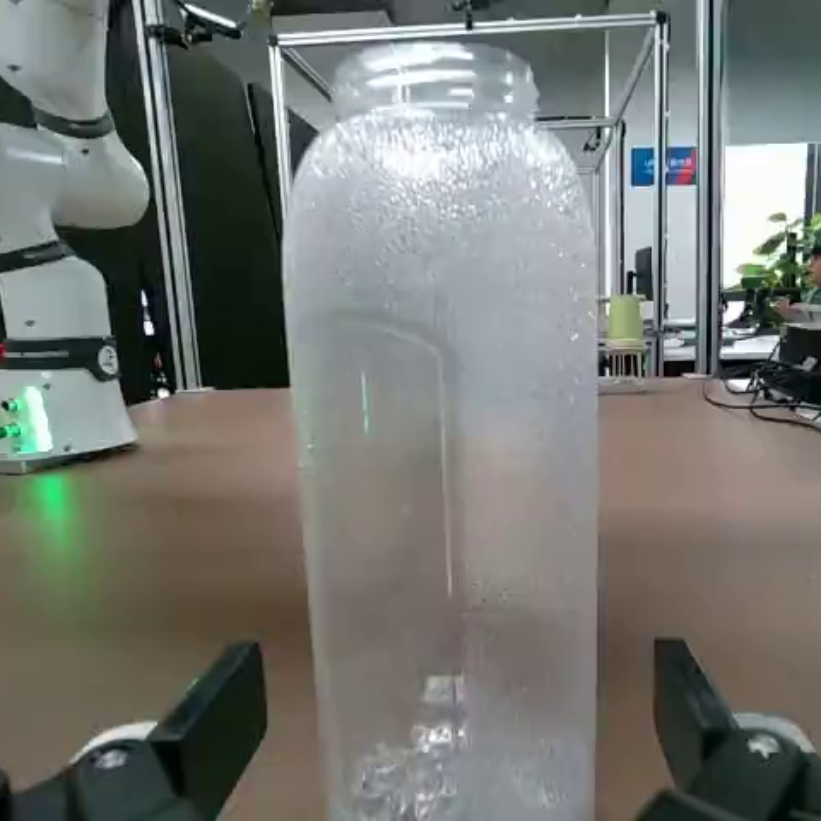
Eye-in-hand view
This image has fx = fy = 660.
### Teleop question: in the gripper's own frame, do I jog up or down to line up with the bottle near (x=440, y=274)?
up

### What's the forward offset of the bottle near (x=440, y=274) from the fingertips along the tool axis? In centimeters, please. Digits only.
1.0

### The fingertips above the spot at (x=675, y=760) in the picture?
yes

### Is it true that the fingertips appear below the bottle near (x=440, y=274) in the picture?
yes

